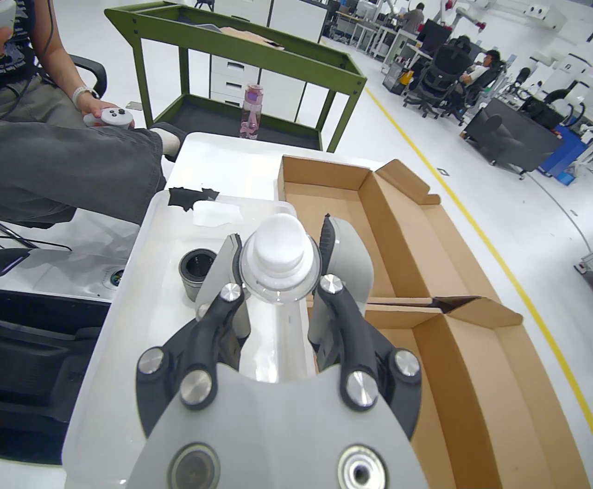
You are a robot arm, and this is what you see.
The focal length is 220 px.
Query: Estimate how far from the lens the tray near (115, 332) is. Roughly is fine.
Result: 20 centimetres.
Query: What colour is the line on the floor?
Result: The line on the floor is yellow.
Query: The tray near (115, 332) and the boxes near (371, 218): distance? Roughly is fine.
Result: About 47 centimetres apart.
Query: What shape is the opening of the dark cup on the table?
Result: Round
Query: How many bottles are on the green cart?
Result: One
